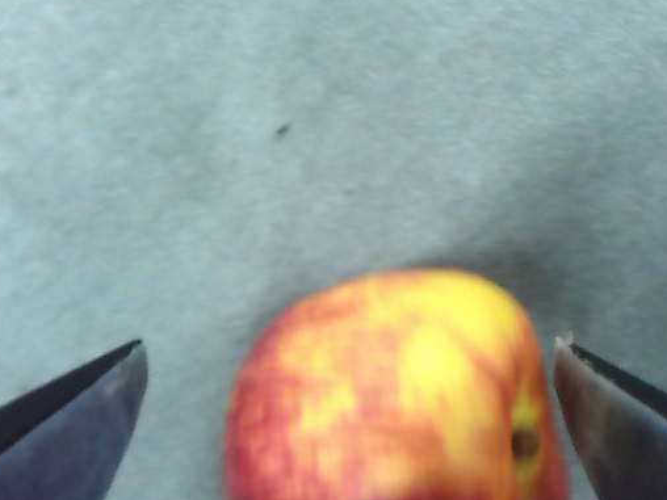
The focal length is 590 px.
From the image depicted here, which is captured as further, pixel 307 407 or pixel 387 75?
pixel 387 75

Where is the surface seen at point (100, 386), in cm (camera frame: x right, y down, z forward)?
(-4.1, 2.4, 10.7)

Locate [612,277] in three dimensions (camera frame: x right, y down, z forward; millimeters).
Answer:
(76, 8, 159)

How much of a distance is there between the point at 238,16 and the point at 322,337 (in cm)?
11.2

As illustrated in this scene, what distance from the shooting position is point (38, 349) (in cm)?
17.2

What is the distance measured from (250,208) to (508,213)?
0.240 ft

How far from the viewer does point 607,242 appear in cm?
16.0

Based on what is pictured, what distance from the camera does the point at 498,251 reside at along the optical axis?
0.162 meters

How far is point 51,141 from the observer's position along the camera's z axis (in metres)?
0.180

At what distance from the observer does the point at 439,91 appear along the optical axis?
16.9 centimetres

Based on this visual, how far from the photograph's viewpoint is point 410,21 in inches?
6.81

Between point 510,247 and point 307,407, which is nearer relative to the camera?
point 307,407

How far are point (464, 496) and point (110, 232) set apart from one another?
0.125 m

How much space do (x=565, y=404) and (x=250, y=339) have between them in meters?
0.083

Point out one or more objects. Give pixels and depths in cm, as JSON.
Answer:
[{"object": "apple", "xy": [402, 416], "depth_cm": 9.6}]

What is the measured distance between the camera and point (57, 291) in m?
0.173

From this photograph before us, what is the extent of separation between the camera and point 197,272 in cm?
17.0
